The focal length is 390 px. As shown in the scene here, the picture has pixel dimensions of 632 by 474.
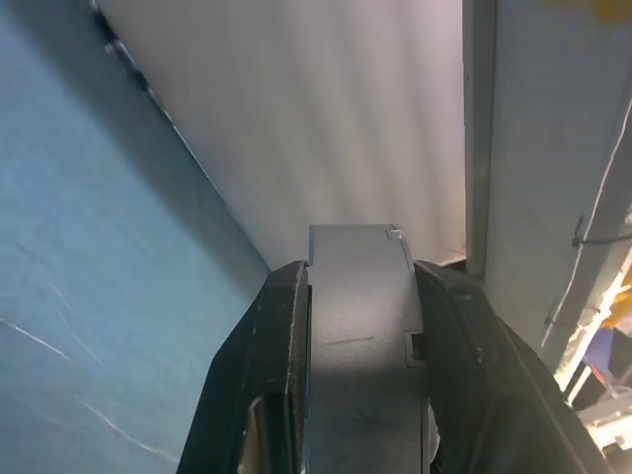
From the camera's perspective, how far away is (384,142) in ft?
2.182

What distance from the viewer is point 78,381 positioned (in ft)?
0.651

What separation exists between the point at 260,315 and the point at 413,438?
4.2cm

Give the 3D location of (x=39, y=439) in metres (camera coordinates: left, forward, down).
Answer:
(0.119, 0.164, 0.085)

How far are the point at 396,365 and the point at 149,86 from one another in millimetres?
539

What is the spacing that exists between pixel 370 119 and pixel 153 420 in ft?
1.736

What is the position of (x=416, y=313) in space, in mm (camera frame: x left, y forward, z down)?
(-22, 87, 16)

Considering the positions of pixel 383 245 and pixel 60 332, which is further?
pixel 60 332

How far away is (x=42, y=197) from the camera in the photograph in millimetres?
236

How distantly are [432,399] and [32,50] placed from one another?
37.7 cm

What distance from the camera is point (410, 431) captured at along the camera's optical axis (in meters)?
0.081

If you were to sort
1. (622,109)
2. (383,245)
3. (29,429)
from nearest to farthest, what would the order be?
(383,245)
(29,429)
(622,109)

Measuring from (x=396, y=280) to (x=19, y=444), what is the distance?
0.169 m

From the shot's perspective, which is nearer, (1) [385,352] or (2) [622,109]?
(1) [385,352]

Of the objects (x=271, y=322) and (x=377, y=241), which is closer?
(x=271, y=322)

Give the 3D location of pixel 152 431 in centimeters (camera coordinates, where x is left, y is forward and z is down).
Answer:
(10.2, 23.8, 11.7)

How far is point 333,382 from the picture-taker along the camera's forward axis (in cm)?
8.2

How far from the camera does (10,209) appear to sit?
0.206 metres

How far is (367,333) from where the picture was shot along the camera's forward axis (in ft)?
0.279

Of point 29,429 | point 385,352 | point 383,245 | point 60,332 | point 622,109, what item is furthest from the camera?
point 622,109

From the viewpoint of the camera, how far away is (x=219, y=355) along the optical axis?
0.221 feet

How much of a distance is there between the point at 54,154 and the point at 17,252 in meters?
0.100

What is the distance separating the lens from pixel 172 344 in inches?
12.23
